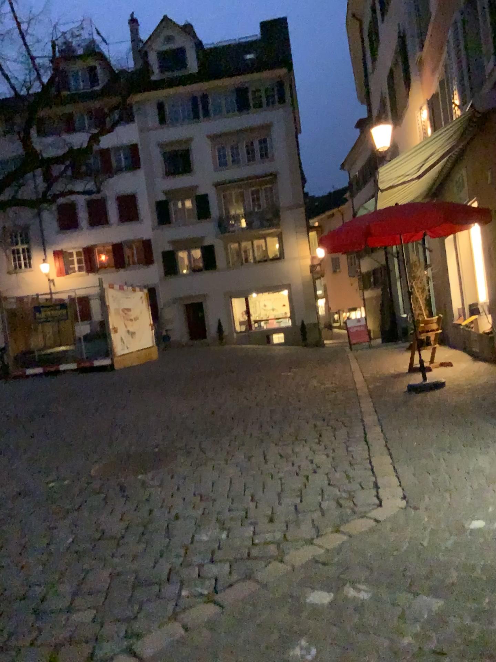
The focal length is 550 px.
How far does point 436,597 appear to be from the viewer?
214 cm

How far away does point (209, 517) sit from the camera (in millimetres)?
3320

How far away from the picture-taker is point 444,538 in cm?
261

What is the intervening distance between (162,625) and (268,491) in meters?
1.45

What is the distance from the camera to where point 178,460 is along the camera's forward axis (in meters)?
4.60

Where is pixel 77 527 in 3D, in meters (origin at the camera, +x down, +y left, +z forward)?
(1.27, 1.06, 3.42)

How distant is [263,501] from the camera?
345cm

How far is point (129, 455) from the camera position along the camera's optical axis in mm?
4883

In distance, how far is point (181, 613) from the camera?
7.70 feet

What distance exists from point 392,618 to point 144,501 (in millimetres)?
2081

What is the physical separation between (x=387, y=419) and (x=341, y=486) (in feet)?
4.82

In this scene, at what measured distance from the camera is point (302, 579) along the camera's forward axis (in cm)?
245

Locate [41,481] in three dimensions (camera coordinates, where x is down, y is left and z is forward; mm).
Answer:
(1257, 1645, 4395)

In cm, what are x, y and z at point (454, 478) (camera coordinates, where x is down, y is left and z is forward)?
(94, -126, 333)

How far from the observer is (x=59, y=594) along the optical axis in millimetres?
2641
